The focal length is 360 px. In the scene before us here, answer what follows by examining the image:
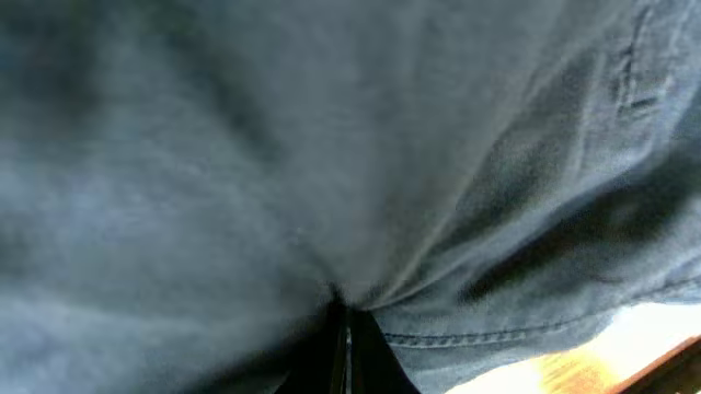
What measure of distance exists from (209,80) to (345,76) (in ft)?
0.102

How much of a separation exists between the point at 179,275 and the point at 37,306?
2.8 centimetres

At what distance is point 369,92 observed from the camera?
0.091 metres

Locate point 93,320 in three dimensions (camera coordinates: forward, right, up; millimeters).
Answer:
(83, -61, -29)

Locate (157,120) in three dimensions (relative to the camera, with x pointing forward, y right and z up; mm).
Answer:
(74, -41, 16)

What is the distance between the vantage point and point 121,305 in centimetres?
8.5

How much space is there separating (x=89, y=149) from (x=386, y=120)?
0.068m

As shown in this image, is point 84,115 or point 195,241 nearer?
point 84,115

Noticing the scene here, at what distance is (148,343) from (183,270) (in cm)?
2.2

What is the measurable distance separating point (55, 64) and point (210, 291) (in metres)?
0.060

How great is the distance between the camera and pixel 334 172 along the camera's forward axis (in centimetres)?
9.8

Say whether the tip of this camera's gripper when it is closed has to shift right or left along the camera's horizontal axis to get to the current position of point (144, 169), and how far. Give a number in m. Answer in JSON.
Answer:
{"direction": "left", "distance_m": 0.044}

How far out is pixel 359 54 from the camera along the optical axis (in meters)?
0.085

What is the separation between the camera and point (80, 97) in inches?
2.59

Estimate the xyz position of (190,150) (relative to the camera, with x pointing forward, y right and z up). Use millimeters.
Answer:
(79, -36, 11)

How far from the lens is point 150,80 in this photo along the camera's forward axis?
0.070m

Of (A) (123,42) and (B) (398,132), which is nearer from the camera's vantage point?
(A) (123,42)

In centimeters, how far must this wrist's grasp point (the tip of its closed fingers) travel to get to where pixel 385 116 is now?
5.7

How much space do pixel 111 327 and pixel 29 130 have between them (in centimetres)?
4.9

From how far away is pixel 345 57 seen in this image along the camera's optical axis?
3.30 inches

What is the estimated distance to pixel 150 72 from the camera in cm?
6.9

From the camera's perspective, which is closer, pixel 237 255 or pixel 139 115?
pixel 139 115

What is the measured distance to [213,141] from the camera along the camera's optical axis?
8.1 cm

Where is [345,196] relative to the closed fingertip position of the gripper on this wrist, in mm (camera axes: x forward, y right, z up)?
(7, -1, 34)
